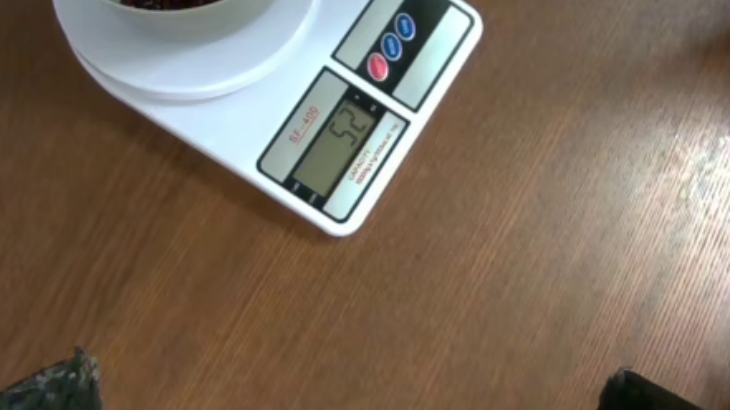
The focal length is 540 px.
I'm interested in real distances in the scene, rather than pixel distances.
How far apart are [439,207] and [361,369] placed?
0.317 feet

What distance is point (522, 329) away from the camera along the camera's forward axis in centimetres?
28.7

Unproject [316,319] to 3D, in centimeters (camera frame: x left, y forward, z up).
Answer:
(2.6, 28.4, -6.1)

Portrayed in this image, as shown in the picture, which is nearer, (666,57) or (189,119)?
(189,119)

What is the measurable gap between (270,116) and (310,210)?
2.13 inches

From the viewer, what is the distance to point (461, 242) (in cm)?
29.6

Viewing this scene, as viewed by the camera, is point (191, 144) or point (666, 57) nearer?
point (191, 144)

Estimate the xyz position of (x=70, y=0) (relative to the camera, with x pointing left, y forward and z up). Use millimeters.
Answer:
(152, 273, 105)

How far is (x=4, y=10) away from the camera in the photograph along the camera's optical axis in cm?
31.5

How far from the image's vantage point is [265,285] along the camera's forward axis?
0.29m

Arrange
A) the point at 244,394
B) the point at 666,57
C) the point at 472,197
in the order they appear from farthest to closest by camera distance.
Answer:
the point at 666,57, the point at 472,197, the point at 244,394

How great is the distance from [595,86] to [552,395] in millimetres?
178

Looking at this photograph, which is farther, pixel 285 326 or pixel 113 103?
pixel 113 103

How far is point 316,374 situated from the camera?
27.9cm

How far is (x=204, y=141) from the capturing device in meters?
0.28

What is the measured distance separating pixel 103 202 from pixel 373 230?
0.490 ft

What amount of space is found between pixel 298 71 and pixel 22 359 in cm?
20.9

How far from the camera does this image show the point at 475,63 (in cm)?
31.8

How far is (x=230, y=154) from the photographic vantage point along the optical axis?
277mm

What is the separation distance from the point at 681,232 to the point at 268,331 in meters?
0.23

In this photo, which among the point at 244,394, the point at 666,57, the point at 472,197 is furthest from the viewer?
the point at 666,57

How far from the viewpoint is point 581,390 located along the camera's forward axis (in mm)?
282

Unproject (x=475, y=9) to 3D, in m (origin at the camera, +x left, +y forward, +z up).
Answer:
(-0.067, 0.325, 0.118)
